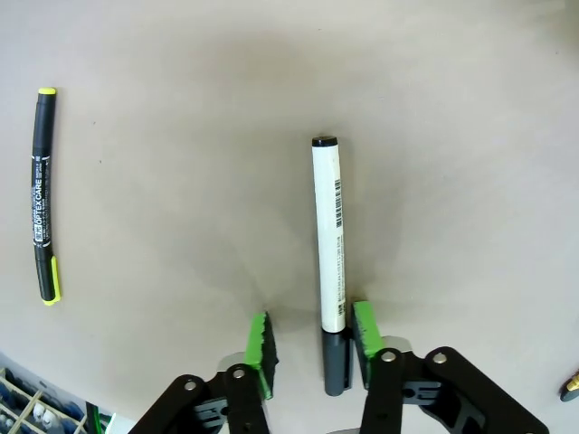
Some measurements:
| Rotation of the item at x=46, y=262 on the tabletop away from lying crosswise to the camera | 75° |
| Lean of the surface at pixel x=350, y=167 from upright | 90° |
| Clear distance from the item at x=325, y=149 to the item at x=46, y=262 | 5 in |
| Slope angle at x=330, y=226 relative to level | 7° |
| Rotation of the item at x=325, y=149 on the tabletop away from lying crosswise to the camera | 83° |
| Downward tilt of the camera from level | 67° |
